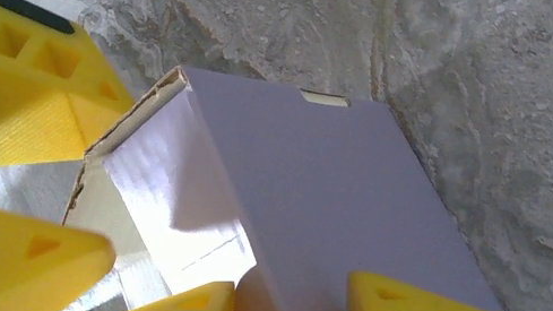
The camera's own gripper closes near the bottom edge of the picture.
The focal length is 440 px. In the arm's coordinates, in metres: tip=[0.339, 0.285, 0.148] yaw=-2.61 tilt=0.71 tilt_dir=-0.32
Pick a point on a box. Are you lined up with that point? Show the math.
Box: pixel (226, 174)
Going straight down, the gripper lands at: (292, 296)
Offset right in the image ≈ -0.009 m
Offset up in the image ≈ 0.026 m
Image right, in the arm's axes = (cos(yaw), sin(yaw)) = (cos(-2.61), sin(-2.61)) = (-0.862, -0.507)
Image up, in the arm's axes = (-sin(yaw), cos(yaw)) = (0.507, -0.862)
Move = offset right × image right + offset up × image up = -0.009 × (-0.862, -0.507) + 0.026 × (0.507, -0.862) = (0.021, -0.018) m
Goal = tip + move = (0.339, 0.285) + (0.021, -0.018) = (0.360, 0.267) m
Length of the move = √(0.021² + (-0.018)²) = 0.028 m
Lined up (within 0.02 m)? 0.028 ≥ 0.02, so no
